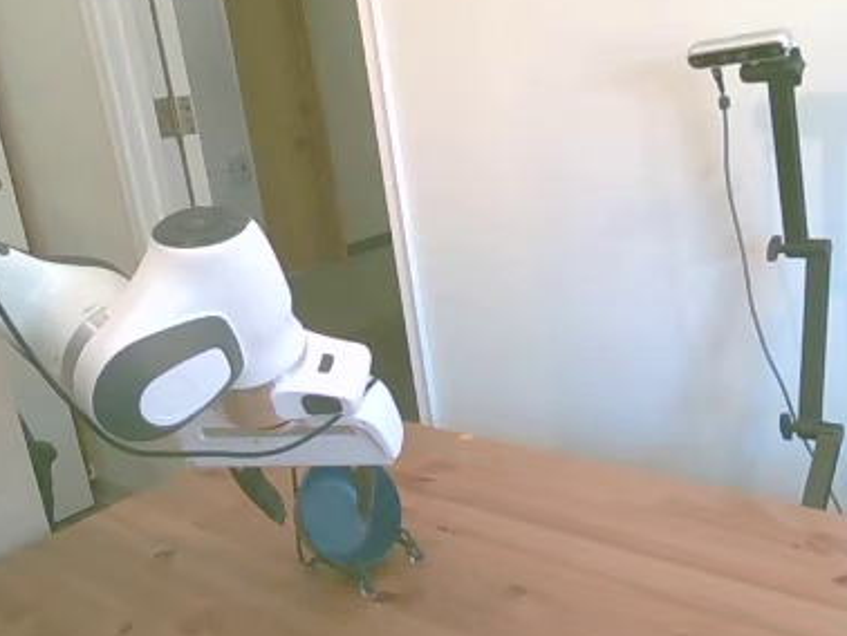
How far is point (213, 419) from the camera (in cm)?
75.4
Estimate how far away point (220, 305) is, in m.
0.631
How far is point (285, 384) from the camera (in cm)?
69.6
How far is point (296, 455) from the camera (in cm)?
77.0
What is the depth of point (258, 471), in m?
0.807
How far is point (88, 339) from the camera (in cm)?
60.7
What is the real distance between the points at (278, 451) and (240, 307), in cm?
17.9
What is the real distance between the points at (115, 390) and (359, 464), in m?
0.251
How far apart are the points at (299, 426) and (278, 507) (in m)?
0.138
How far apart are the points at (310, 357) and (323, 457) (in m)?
0.103
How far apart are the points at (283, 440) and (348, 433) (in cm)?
6.1
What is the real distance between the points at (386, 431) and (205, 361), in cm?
17.7
